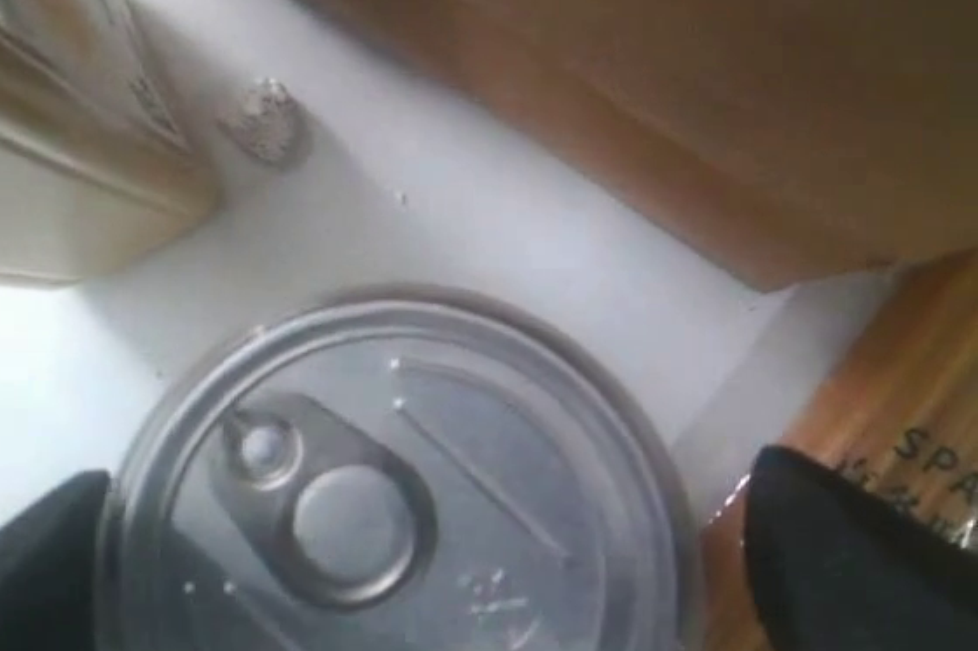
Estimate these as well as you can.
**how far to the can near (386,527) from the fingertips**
That's about 17 millimeters.

